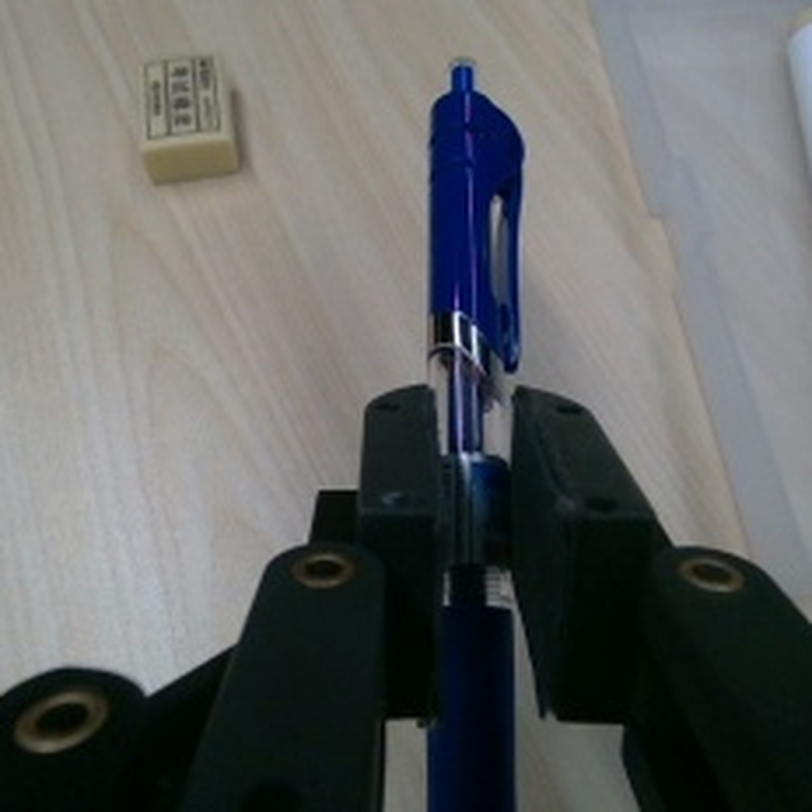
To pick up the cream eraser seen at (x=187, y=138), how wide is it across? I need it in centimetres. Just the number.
2.2

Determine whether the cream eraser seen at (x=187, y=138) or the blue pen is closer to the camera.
blue pen

